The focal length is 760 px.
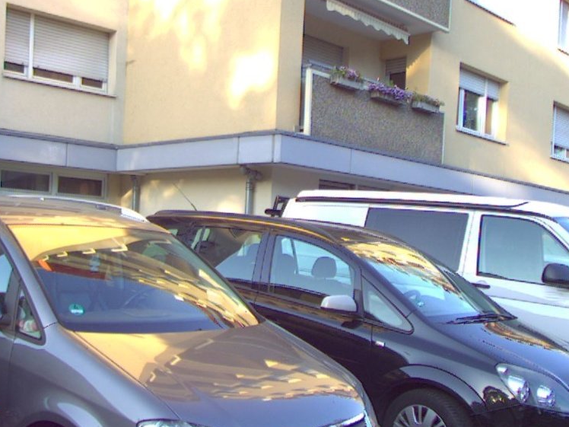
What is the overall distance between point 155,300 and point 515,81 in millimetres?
16847

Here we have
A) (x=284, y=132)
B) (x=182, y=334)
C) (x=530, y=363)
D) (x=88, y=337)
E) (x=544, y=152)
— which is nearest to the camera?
(x=88, y=337)

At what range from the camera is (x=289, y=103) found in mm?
12758

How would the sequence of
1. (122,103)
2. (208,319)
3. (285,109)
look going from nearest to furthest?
1. (208,319)
2. (285,109)
3. (122,103)

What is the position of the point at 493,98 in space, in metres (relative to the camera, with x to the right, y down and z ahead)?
(4.87, -2.62, 19.55)

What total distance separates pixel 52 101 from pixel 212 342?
11.3 m

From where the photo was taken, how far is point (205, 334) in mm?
3673

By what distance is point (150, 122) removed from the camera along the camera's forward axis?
14.5 metres

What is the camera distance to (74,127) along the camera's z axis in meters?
14.1

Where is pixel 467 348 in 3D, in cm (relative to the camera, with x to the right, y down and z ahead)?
(112, 82, 497)

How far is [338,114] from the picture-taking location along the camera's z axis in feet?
43.5

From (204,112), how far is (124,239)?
9386 mm

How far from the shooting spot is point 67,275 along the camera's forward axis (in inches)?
179

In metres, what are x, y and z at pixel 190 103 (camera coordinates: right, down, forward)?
(-1.75, -1.92, 13.82)

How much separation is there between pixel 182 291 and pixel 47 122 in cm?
1041

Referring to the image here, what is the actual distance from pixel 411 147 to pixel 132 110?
5390 mm

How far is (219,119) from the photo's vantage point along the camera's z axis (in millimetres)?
13345

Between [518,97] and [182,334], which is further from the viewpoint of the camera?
[518,97]

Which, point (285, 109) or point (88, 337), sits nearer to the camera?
point (88, 337)

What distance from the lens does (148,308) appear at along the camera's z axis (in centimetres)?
384

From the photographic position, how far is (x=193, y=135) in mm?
12757

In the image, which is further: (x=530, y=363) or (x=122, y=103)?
(x=122, y=103)

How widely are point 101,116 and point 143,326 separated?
11704 millimetres
